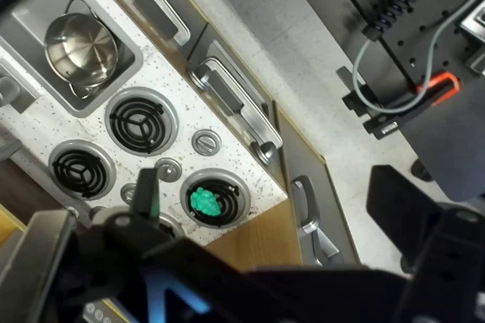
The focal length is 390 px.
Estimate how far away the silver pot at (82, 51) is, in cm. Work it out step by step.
Physical size ≈ 12.9 cm
Edges: (55, 19), (106, 79)
Size in the image = √((106 - 55)² + (79 - 19)²) = 79 px
Depth = focal length × physical size / size in the image = 390 × 12.9 / 79 = 63.7 cm
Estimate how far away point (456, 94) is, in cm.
47.1
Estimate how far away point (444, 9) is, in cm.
43.0
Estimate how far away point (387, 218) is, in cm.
14.6
